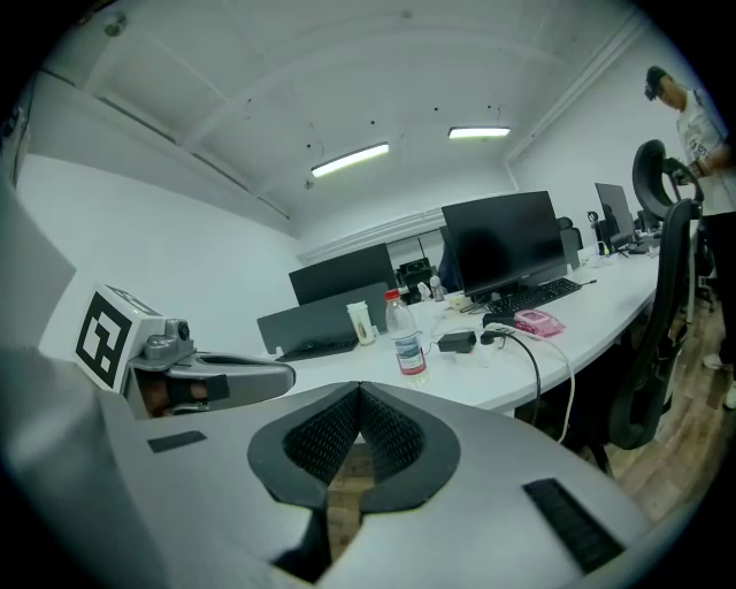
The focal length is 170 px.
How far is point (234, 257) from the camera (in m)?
1.866
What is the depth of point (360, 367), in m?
0.567
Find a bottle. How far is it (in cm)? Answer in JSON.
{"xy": [404, 335], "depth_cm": 35.5}
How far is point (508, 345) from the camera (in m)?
0.376
